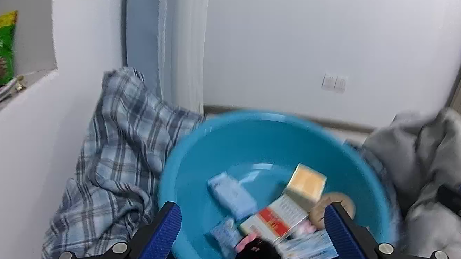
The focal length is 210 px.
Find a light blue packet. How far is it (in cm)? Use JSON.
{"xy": [231, 195], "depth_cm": 34.0}
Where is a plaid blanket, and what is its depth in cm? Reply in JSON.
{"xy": [114, 162], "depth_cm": 30.7}
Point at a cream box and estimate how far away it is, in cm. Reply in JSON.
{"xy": [305, 181], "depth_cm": 35.4}
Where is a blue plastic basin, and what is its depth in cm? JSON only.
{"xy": [191, 176], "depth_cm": 32.2}
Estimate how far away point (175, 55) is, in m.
0.67
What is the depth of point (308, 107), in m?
1.45
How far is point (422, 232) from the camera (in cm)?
23.3
